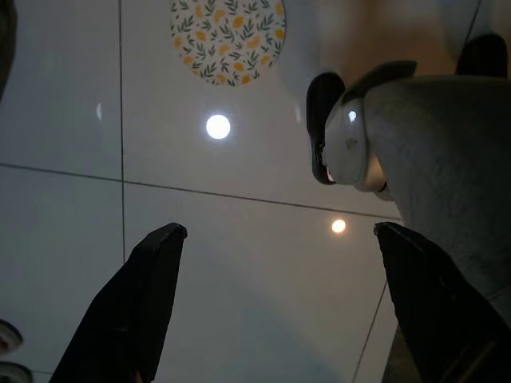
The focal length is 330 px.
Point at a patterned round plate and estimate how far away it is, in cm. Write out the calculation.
Position in the image: (226, 40)
Opposite edges: (173, 43), (283, 43)
Size in pixels = 283 - 173 = 110 px
Actual size ≈ 19.1 cm
Depth = focal length · actual size / size in pixels = 330 · 19.1 / 110 = 57.3 cm
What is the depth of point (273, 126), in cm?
61.2
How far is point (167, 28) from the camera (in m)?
0.559
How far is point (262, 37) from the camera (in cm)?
56.0
